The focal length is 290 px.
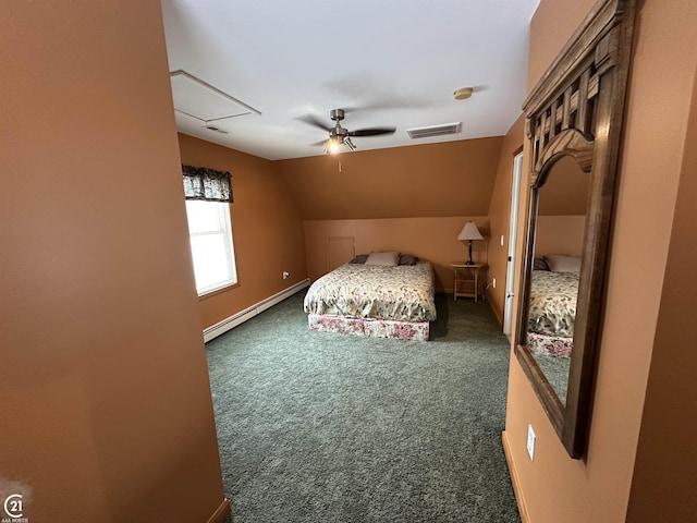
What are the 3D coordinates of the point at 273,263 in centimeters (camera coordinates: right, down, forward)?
(-121, 3, 470)

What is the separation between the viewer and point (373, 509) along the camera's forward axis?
1453 millimetres

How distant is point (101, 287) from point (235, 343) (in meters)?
2.63

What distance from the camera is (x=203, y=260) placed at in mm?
3514

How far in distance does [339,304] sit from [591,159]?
2.95 metres

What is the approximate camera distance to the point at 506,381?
246cm

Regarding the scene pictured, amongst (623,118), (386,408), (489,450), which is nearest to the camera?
(623,118)

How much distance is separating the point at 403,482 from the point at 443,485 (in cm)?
21

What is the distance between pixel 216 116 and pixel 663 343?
303cm

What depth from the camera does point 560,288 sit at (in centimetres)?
112

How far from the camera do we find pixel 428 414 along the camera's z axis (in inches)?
82.7

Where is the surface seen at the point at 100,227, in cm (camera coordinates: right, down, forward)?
(-79, -11, 92)

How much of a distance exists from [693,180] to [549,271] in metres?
0.77

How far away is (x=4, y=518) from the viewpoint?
2.42 feet

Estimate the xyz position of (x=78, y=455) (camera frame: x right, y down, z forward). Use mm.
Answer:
(-818, 590, 875)

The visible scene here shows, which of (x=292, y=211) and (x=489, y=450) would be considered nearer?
(x=489, y=450)

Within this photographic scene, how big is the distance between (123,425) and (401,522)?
4.26 ft

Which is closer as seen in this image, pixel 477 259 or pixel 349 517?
pixel 349 517

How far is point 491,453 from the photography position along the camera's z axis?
175cm

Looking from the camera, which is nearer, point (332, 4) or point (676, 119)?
point (676, 119)

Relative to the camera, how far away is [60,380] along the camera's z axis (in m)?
0.83

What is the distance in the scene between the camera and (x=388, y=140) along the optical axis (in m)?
3.50

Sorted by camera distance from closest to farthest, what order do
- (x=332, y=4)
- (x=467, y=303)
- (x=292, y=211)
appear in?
1. (x=332, y=4)
2. (x=467, y=303)
3. (x=292, y=211)
